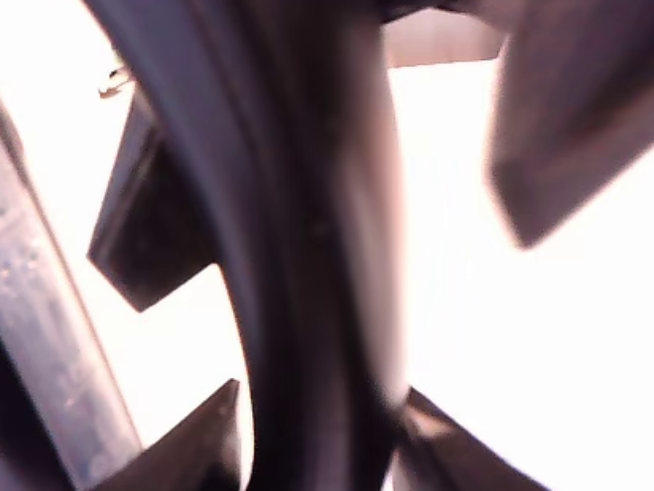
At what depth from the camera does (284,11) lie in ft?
0.214

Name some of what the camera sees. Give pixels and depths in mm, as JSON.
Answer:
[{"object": "handle", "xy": [310, 251], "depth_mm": 74}]

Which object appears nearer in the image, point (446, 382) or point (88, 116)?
point (446, 382)

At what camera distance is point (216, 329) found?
0.339 metres

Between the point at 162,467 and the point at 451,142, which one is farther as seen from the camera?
the point at 451,142

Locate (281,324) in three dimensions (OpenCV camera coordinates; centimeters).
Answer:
(-0.5, 0.9, 7.8)

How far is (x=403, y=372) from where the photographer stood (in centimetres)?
9.4

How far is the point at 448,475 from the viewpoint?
0.094 meters

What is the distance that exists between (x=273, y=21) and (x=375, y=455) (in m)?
0.057

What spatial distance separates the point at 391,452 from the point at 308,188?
0.046 meters

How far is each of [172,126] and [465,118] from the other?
0.486 meters

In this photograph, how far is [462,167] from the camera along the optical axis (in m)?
0.457

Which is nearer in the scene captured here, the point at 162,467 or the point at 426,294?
the point at 162,467

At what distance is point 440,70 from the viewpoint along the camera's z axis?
655 millimetres

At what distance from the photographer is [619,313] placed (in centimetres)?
30.0

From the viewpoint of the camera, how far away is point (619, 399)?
0.850 ft

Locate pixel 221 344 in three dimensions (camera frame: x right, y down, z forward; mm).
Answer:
(-48, 45, 327)

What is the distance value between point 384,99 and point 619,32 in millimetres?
24
